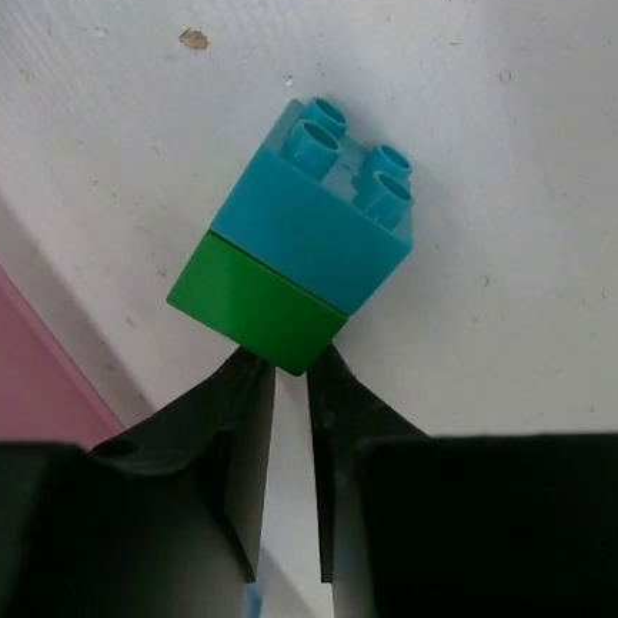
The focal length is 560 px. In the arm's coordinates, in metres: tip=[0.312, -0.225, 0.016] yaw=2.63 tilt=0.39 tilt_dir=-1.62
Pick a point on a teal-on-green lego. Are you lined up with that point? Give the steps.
Teal-on-green lego: pixel (318, 207)
Spot straight below the gripper: (288, 338)
Offset right in the picture ≈ 0.014 m
Offset up in the picture ≈ 0.053 m
Picture right, in the arm's axes = (cos(yaw), sin(yaw)) = (cos(2.63), sin(2.63)) = (-0.872, 0.490)
Picture up, in the arm's axes = (-sin(yaw), cos(yaw)) = (-0.490, -0.872)
Move = offset right · picture right + offset up · picture up = 0.014 · (-0.872, 0.490) + 0.053 · (-0.490, -0.872) = (-0.038, -0.039) m
New position = tip + move = (0.312, -0.225) + (-0.038, -0.039) = (0.274, -0.264) m
Distance to move = √((-0.038)² + (-0.039)²) = 0.054 m
Lined up (within 0.02 m)? 0.054 ≥ 0.02, so no
